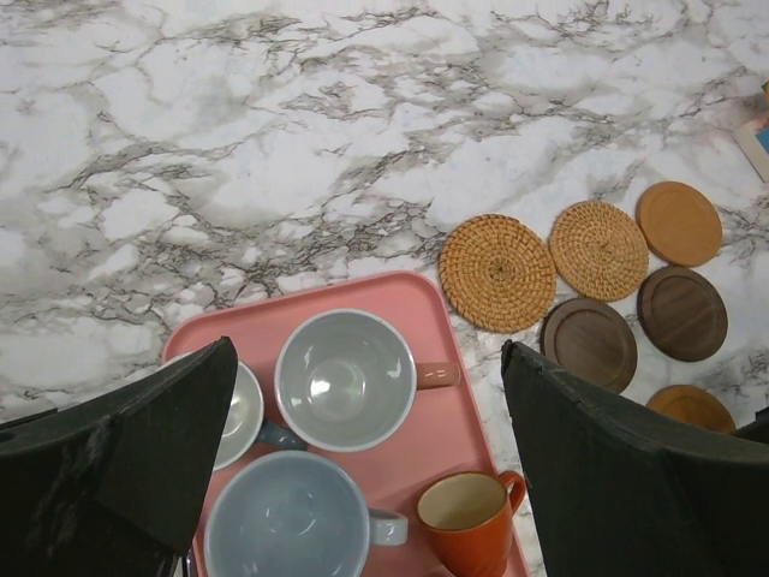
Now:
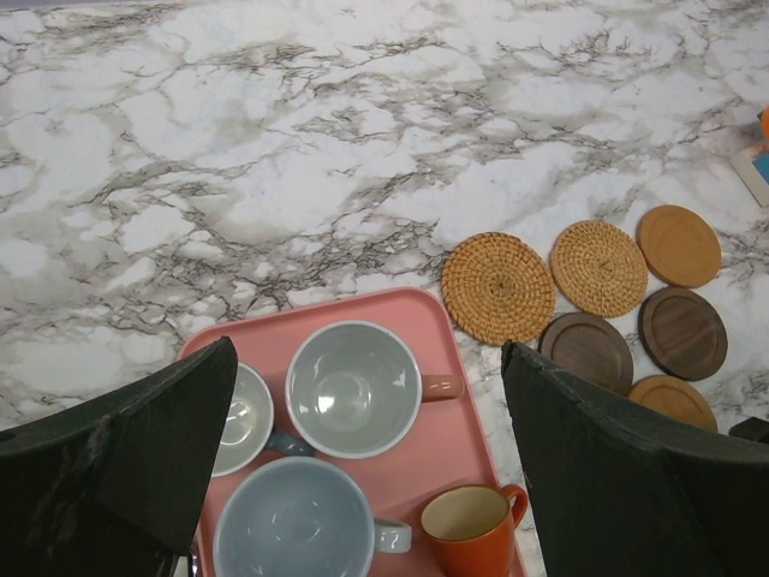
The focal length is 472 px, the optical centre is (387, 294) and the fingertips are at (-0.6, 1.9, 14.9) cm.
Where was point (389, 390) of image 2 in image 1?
[384, 379]
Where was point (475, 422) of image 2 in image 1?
[471, 408]
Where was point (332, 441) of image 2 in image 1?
[324, 434]
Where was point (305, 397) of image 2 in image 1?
[296, 388]
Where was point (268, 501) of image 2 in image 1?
[261, 496]
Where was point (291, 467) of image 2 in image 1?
[283, 461]
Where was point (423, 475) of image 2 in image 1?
[419, 462]
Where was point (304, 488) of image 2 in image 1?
[298, 481]
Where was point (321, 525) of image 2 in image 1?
[316, 518]
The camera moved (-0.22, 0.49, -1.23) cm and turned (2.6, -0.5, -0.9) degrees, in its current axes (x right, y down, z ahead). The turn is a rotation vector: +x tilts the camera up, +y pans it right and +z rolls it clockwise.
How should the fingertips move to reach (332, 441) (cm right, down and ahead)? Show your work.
Same point in image 1: (324, 434)
Lens distortion: small
Corrected for the turn = (324, 434) rotated by (-2.6, 0.5, 0.9) degrees = (325, 456)
Disparity in y = 456 − 441 = 15 px
Pixels from centre = 456 − 294 = 162 px
Depth = (focal length × move down − pixels from centre × move ahead) / disparity = (472 × 0.49 − 162 × (-1.23)) / 15 = (231.28 − (-199.26)) / 15 = 430.54 / 15 = 28.7 cm
Right of the camera = (x − centre x) × depth / focal length = (332 − 387) × 28.7 / 472 = -3.3 cm
Down from the camera = (y − centre y) × depth / focal length = (441 − 294) × 28.7 / 472 = 8.9 cm
From the fingertips = (right, down, depth) − fingertips = (-3.3, 8.9, 28.7) − (-0.6, 1.9, 14.9) = (-2.7, 7.0, 13.8) cm
Would closing now pinch that exact spot? no
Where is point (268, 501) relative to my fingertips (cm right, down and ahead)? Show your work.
Same point in image 1: (261, 496)
Lens distortion: small
Corrected for the turn = (261, 496) rotated by (-2.6, 0.5, 0.9) degrees = (259, 519)
Disparity in y = 519 − 501 = 18 px
Pixels from centre = 519 − 294 = 225 px
Depth = (focal length × move down − pixels from centre × move ahead) / disparity = (472 × 0.49 − 225 × (-1.23)) / 18 = (231.28 − (-276.75)) / 18 = 508.03 / 18 = 28.2 cm
Right of the camera ≈ -7.2 cm
Down from the camera ≈ 12.5 cm
From the fingertips = (right, down, depth) − fingertips = (-7.2, 12.5, 28.2) − (-0.6, 1.9, 14.9) = (-6.6, 10.6, 13.3) cm
Would closing now pinch that exact spot? no
